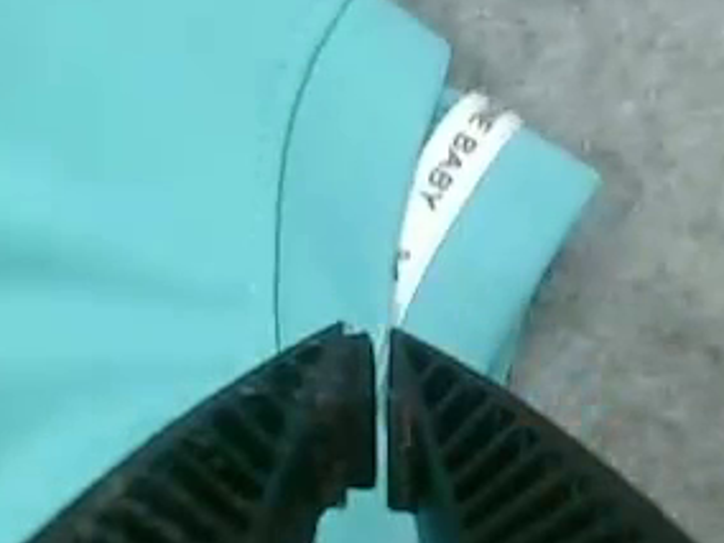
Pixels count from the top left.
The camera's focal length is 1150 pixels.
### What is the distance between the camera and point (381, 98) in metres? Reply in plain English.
The range from the camera to point (381, 98) is 0.200 m.

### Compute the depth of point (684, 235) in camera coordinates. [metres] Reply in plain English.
Seen from the camera, point (684, 235) lies at a depth of 0.212 m.

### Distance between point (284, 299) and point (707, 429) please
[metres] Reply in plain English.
Between point (284, 299) and point (707, 429), the distance is 0.084 m.

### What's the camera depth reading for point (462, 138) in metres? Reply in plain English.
Looking through the camera, point (462, 138) is about 0.201 m away.

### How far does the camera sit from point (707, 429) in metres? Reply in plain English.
The estimated depth of point (707, 429) from the camera is 0.218 m.

